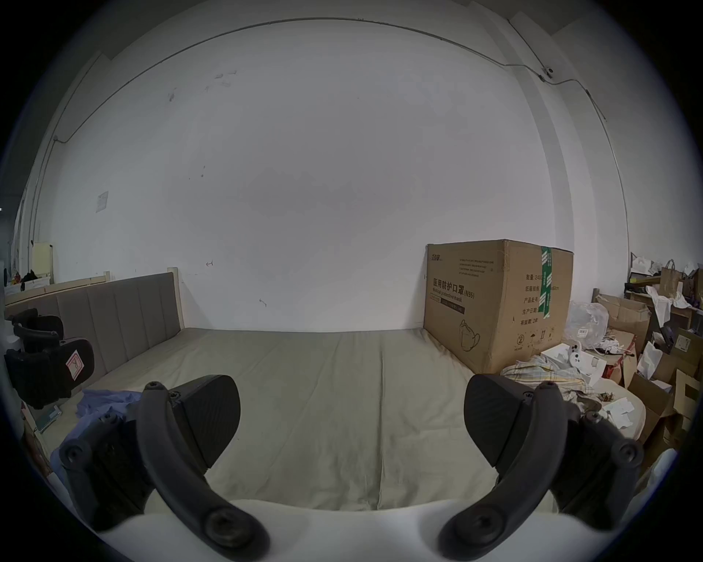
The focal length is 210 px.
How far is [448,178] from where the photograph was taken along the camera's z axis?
1085mm

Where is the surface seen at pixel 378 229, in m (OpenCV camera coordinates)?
(0.149, -0.282, 1.100)

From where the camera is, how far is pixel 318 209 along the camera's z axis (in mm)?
1054

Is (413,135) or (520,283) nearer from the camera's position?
(520,283)

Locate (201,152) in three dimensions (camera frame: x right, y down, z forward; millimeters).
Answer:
(-943, -814, 911)

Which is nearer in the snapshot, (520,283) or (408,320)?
(520,283)

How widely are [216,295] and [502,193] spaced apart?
1964mm

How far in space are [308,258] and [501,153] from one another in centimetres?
157.0

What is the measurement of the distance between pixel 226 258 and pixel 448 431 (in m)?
1.24

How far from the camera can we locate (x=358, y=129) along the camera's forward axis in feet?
3.30

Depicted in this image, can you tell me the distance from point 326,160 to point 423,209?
61.3cm

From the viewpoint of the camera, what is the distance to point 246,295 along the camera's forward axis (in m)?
1.07

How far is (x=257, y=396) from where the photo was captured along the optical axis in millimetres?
528

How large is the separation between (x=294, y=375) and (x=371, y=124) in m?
1.35

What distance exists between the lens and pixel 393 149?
103.9cm

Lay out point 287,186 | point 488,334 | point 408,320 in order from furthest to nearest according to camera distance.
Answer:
point 408,320 → point 287,186 → point 488,334

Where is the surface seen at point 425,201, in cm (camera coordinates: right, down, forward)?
(43.0, -46.6, 109.8)

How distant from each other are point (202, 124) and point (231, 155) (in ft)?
1.35

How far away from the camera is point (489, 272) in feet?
2.05

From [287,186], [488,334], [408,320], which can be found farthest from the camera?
[408,320]

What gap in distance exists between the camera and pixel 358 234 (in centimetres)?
109.3

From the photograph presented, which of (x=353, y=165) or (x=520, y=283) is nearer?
(x=520, y=283)

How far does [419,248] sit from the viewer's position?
44.72 inches
